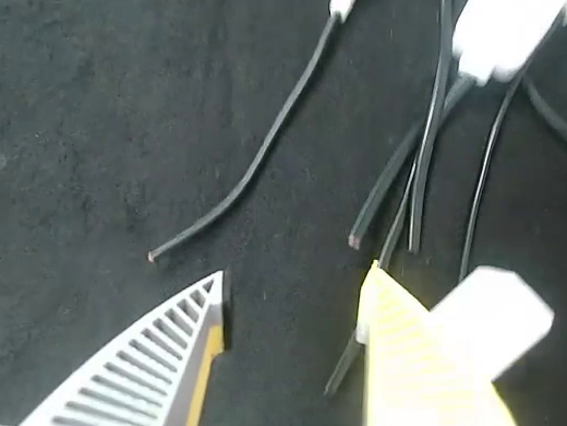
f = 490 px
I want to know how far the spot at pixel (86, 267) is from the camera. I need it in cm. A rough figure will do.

19 centimetres

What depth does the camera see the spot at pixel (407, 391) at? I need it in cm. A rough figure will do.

9 centimetres

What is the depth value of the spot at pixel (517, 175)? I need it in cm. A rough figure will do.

20 centimetres

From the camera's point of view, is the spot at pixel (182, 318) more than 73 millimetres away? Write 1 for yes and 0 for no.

1

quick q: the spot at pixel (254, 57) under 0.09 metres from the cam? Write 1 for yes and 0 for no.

0

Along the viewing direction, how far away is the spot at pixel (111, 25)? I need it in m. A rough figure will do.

0.21 metres

